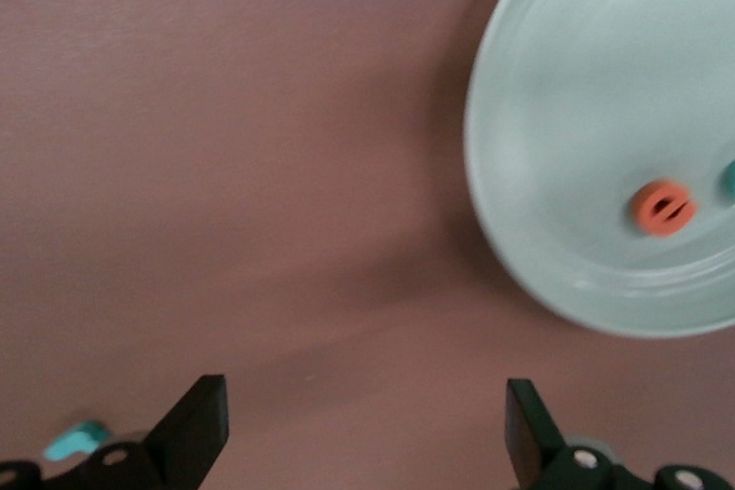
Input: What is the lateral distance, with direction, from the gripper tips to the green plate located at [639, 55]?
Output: 111 millimeters to the right.
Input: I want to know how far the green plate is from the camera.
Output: 201 millimeters.
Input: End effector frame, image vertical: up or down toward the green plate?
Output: Up.
